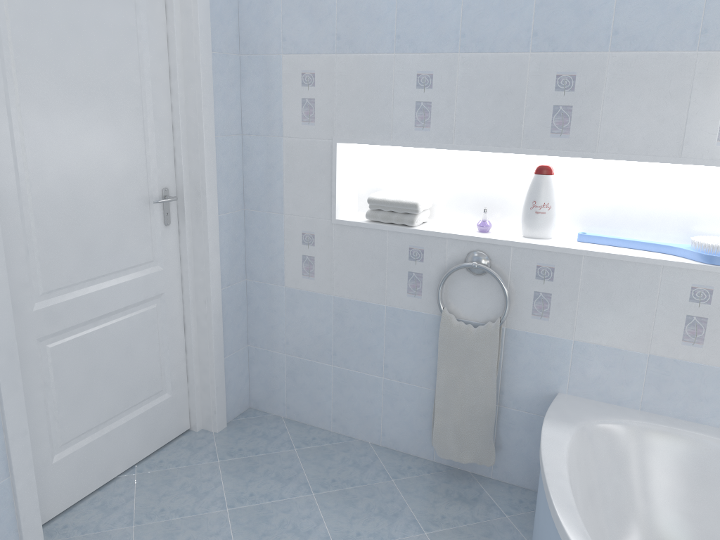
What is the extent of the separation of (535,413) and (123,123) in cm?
191

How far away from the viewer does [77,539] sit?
218cm

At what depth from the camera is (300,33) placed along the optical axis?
250 centimetres

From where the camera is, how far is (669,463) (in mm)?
2118

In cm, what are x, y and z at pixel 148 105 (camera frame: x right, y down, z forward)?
(-82, -63, 240)

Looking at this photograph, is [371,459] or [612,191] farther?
[371,459]

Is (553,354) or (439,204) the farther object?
(439,204)

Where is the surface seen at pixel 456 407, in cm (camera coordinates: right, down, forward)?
(39, 55, 249)

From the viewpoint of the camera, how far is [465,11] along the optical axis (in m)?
2.19

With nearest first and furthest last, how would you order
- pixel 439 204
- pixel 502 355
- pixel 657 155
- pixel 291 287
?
pixel 657 155 → pixel 502 355 → pixel 439 204 → pixel 291 287

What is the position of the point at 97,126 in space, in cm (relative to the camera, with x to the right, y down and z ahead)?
(-93, -51, 220)

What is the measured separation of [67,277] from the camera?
218cm

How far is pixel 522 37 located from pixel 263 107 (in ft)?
3.64

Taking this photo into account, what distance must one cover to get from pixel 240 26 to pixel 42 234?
119 centimetres

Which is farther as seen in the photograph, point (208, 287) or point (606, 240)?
point (208, 287)

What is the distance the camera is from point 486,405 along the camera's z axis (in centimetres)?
244

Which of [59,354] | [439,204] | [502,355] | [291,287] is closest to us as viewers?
[59,354]

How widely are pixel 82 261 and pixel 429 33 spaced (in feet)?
4.91

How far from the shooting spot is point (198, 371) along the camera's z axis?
2822 mm

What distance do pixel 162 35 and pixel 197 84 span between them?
22cm

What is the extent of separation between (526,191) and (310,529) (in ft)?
4.93

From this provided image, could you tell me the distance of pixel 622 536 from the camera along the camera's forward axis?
2.10 m

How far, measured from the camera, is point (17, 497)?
6.49 ft
